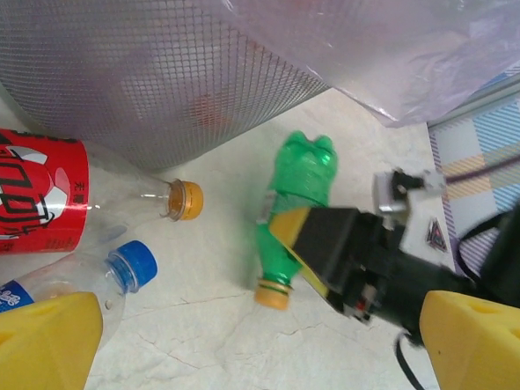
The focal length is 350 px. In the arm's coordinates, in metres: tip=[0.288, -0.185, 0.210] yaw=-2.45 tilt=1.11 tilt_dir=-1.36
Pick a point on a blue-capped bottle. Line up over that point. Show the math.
Blue-capped bottle: at (117, 275)
Going straight down, the gripper lands at: (57, 334)
Gap right in the picture: about 0.017 m
Gap up in the picture: about 0.034 m
Picture right, in the arm's axes = (cos(yaw), sin(yaw)) = (cos(-2.45), sin(-2.45)) = (-0.770, -0.638)
Picture up, in the arm's axes = (-sin(yaw), cos(yaw)) = (0.638, -0.770)
Move = gap right * picture right + gap up * picture up = 0.017 * (-0.770, -0.638) + 0.034 * (0.638, -0.770) = (0.009, -0.037) m
Target = tip + move = (0.288, -0.185) + (0.009, -0.037) = (0.297, -0.222) m
Length of the move = sqrt(0.009^2 + (-0.037)^2) = 0.038 m
Lined up to begin with (within 0.02 m)? 0.038 >= 0.02, so no
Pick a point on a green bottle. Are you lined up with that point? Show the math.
Green bottle: at (304, 162)
Going straight down, the gripper lands at: (57, 334)
Gap right in the picture: about 0.152 m
Gap up in the picture: about 0.146 m
Picture right, in the arm's axes = (cos(yaw), sin(yaw)) = (cos(-2.45), sin(-2.45)) = (-0.770, -0.638)
Picture up, in the arm's axes = (-sin(yaw), cos(yaw)) = (0.638, -0.770)
Move = gap right * picture right + gap up * picture up = 0.152 * (-0.770, -0.638) + 0.146 * (0.638, -0.770) = (-0.024, -0.209) m
Target = tip + move = (0.288, -0.185) + (-0.024, -0.209) = (0.264, -0.394) m
Length of the move = sqrt((-0.024)^2 + (-0.209)^2) = 0.210 m
Lined up (within 0.02 m)? 0.210 >= 0.02, so no
